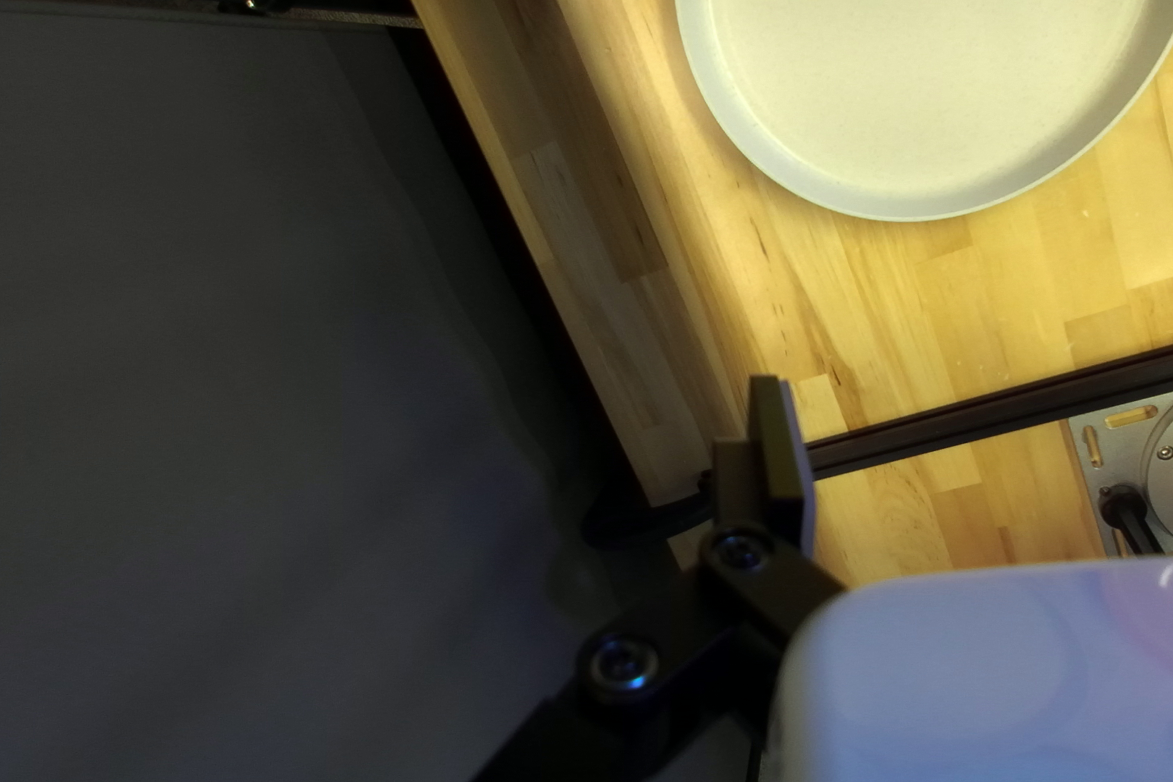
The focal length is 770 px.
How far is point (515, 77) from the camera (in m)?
0.457
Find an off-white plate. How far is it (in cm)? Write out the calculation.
Position in the image: (909, 107)
Endpoints: (712, 110), (1125, 110)
Apparent size = 1125 − 712 = 413 px
Actual size ≈ 21.4 cm
Depth = focal length × actual size / apparent size = 770 × 21.4 / 413 = 39.9 cm
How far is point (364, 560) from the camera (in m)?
0.439
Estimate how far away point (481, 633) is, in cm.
50.8
